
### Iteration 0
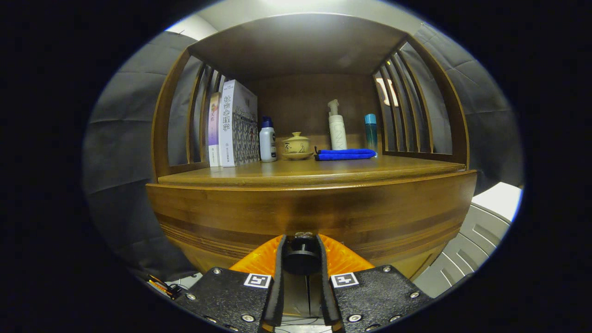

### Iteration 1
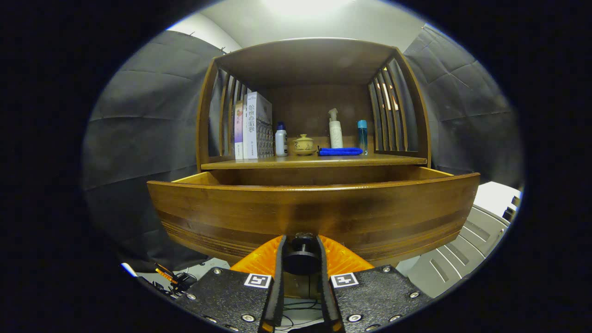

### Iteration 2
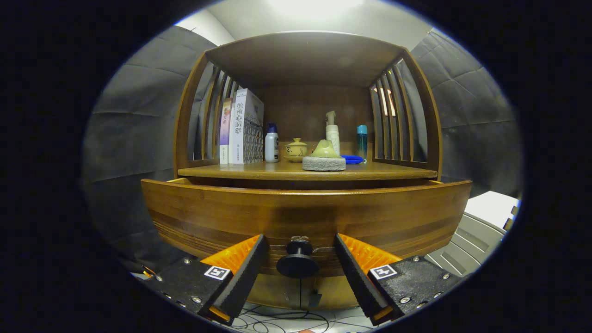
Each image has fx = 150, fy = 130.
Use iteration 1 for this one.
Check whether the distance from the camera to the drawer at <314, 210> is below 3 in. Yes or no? No
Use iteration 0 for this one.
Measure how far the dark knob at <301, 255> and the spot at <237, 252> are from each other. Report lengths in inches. ~4.0 in
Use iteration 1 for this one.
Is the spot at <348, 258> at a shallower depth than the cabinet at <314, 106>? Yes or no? Yes
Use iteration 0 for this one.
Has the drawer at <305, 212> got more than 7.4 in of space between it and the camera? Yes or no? No
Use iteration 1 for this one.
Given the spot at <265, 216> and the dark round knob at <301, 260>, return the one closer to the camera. The dark round knob at <301, 260> is in front.
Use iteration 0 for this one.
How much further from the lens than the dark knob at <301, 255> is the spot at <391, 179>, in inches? The gap is 1.7 in.
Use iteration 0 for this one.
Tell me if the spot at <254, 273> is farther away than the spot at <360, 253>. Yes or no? No
